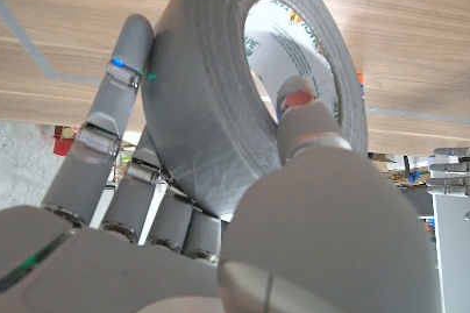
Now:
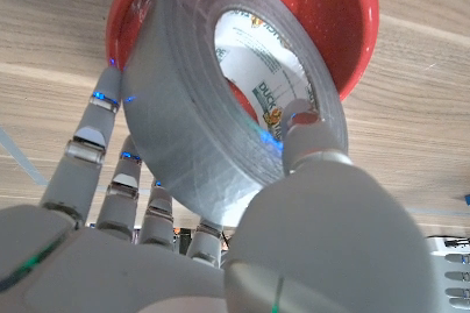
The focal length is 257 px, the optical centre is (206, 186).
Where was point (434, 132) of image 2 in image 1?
[463, 1]
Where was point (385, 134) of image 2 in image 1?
[406, 5]
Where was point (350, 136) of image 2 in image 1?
[367, 9]
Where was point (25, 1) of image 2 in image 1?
out of view
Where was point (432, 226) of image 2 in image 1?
[448, 139]
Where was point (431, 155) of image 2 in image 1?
[456, 37]
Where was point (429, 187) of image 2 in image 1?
[450, 85]
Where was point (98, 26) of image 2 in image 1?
out of view
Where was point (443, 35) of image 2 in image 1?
out of view
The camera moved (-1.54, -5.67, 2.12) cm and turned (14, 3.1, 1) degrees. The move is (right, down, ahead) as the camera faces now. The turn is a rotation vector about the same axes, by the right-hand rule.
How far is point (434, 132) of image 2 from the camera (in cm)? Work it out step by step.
Match in image 1: (463, 1)
Lens distortion: small, but non-square pixels can throw off triangulation
Depth ≈ 32.5 cm
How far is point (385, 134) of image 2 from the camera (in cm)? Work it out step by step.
Match in image 1: (406, 5)
Lens distortion: small, but non-square pixels can throw off triangulation
Depth ≈ 32.7 cm
